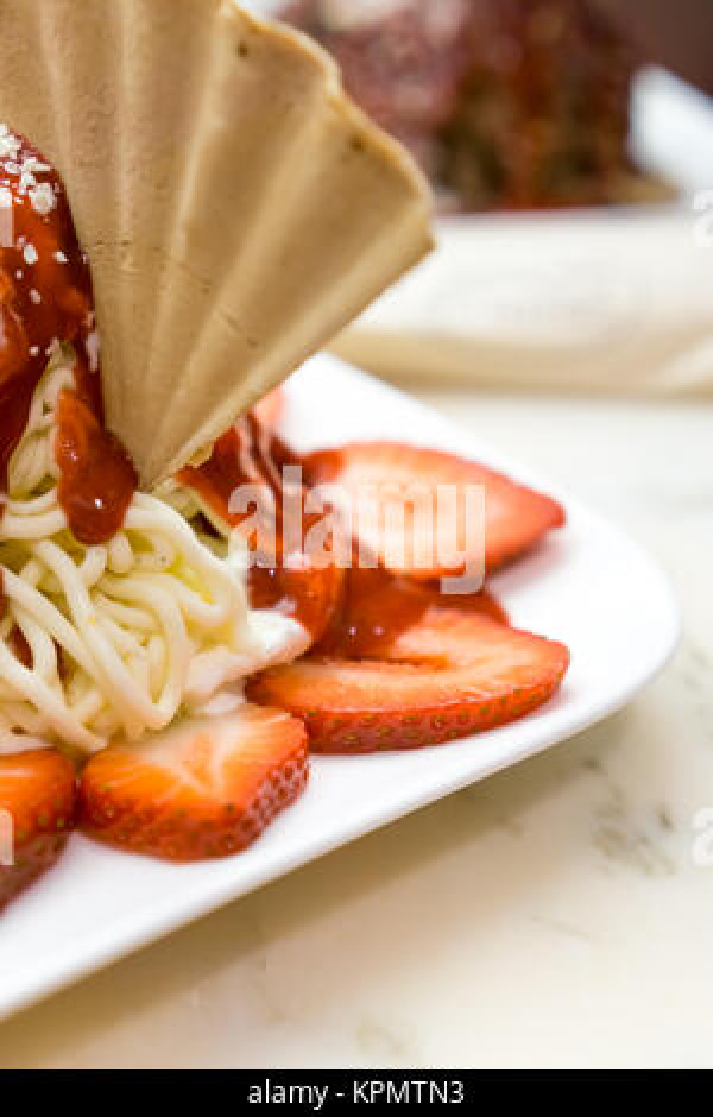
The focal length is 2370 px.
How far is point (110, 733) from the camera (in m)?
0.293
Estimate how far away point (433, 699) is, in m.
0.293
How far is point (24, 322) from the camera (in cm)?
28.3
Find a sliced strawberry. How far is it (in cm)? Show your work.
Location: (419, 685)
Opposite edges: (253, 699), (569, 659)
Apparent size = √((569 − 253)² + (699 − 659)²) = 319 px
Physical size ≈ 4.0 cm
Depth = focal length × physical size / apparent size = 2370 × 4.0 / 319 = 29.7 cm
